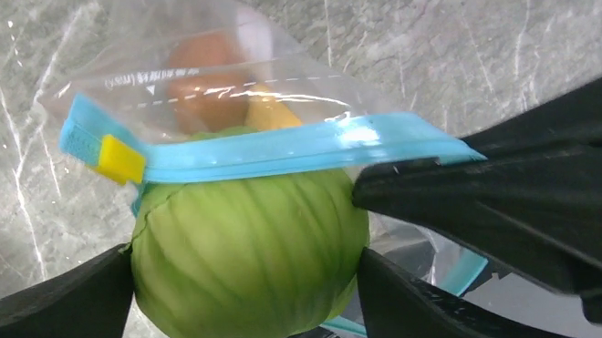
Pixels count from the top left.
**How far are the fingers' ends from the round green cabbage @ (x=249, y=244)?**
0.037 metres

